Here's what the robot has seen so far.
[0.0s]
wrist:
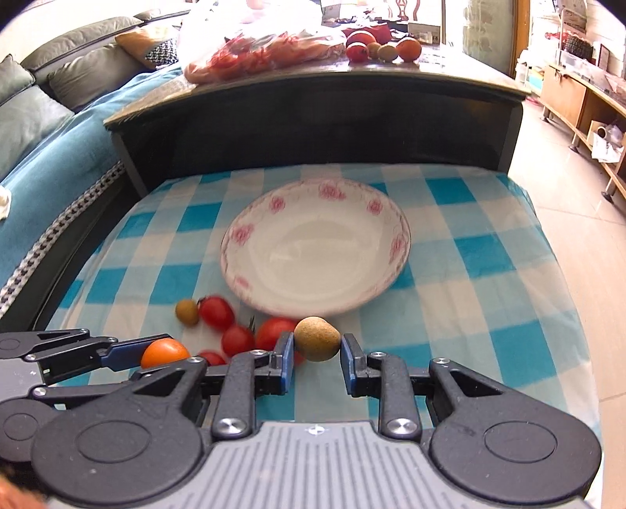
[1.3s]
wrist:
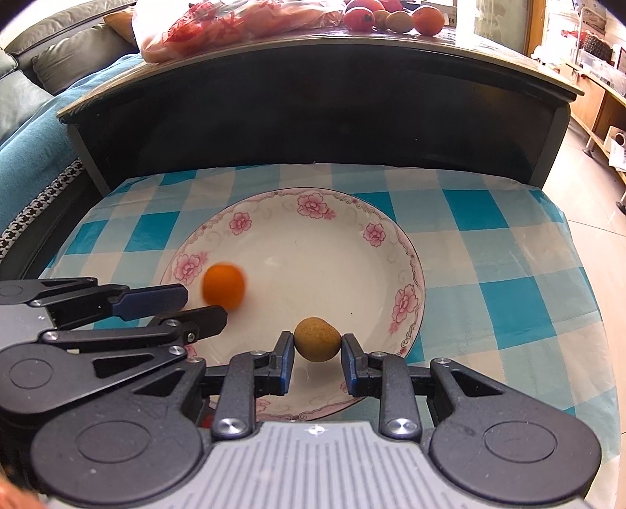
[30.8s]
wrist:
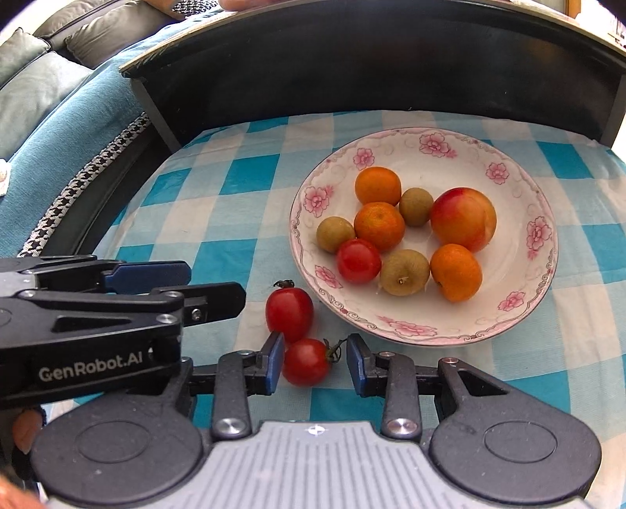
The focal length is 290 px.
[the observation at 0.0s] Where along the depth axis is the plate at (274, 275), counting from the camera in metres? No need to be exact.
The plate at (274, 275) lies at roughly 0.28 m from the camera.

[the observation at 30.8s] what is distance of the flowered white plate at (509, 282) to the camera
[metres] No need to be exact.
The camera sees the flowered white plate at (509, 282) at a depth of 0.15 m.

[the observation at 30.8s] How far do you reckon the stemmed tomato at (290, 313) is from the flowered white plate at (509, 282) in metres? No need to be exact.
The direct distance between the stemmed tomato at (290, 313) and the flowered white plate at (509, 282) works out to 0.14 m.

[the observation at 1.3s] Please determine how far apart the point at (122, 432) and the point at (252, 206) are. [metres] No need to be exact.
The segment joining the point at (122, 432) and the point at (252, 206) has a length of 0.21 m.

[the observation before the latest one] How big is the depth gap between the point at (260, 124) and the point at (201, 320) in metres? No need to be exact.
Relative to the camera, the point at (260, 124) is deeper than the point at (201, 320) by 0.12 m.

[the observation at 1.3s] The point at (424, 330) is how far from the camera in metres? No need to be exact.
The z-distance from the camera to the point at (424, 330) is 0.19 m.

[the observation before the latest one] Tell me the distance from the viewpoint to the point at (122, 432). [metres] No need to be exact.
Measured from the camera, the point at (122, 432) is 0.05 m away.

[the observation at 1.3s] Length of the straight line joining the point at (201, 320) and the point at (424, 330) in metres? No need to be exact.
From the point at (201, 320) to the point at (424, 330) it is 0.14 m.

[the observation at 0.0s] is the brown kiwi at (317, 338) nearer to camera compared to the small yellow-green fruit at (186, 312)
yes

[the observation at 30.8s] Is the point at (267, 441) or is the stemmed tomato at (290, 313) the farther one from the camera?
Of the point at (267, 441) and the stemmed tomato at (290, 313), the more distant from the viewpoint is the stemmed tomato at (290, 313).

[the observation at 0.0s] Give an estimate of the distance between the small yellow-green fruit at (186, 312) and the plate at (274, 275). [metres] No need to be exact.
The plate at (274, 275) lies at a distance from the small yellow-green fruit at (186, 312) of about 0.09 m.

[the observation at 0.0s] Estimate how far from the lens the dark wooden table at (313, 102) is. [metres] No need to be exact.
The range from the camera to the dark wooden table at (313, 102) is 0.33 m.

